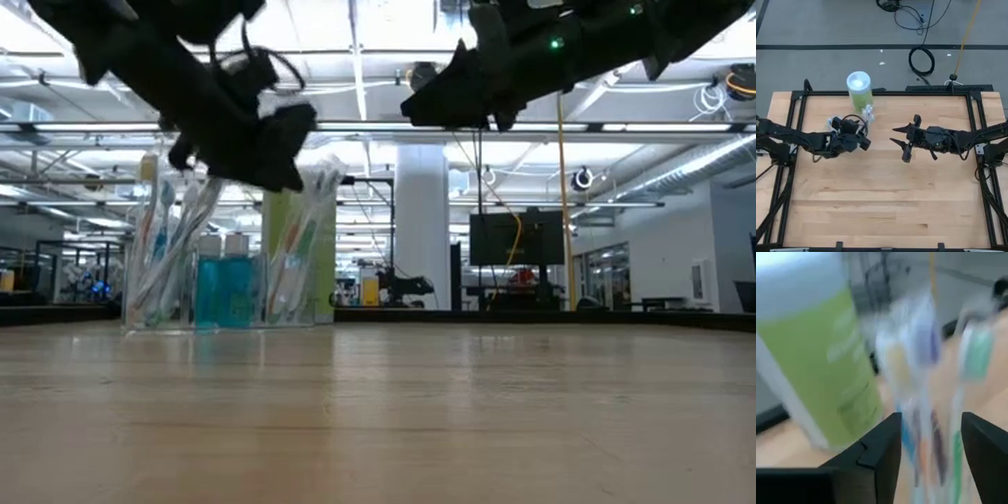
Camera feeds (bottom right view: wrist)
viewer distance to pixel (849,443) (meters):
0.274
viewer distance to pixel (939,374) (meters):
0.355
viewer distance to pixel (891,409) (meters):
0.321
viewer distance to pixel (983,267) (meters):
3.100
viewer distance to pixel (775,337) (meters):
0.178
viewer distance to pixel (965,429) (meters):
0.096
